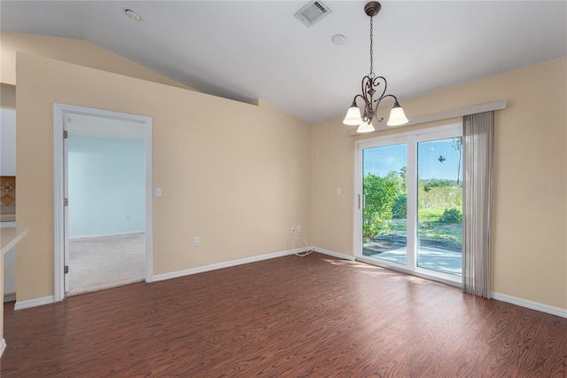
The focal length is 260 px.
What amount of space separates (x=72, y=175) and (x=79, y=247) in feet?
6.44

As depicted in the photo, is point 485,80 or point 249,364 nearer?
point 249,364

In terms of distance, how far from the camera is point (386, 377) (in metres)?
1.81

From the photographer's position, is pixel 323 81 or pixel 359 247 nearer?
pixel 323 81

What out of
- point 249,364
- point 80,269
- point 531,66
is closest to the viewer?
point 249,364

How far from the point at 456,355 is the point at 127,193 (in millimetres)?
7721

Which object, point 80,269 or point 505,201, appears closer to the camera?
point 505,201

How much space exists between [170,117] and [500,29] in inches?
155

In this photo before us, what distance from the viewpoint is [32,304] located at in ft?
9.43

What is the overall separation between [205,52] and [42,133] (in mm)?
2126

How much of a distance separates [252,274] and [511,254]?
3292mm

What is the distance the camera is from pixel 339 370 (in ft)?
6.18

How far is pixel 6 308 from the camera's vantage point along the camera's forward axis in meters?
2.85

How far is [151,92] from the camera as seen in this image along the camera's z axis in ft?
11.9

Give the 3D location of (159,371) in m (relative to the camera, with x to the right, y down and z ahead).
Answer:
(-0.89, 1.30, 1.88)

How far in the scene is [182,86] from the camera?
15.0ft

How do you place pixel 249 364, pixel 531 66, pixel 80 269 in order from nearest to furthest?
1. pixel 249 364
2. pixel 531 66
3. pixel 80 269

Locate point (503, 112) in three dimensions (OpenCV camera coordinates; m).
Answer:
(2.57, -0.89, 3.05)

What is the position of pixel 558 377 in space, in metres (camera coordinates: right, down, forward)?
(1.92, 1.31, 1.83)

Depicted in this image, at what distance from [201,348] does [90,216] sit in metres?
6.18

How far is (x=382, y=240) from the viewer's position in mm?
4453

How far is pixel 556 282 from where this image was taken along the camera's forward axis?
272 cm

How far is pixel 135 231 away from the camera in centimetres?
732
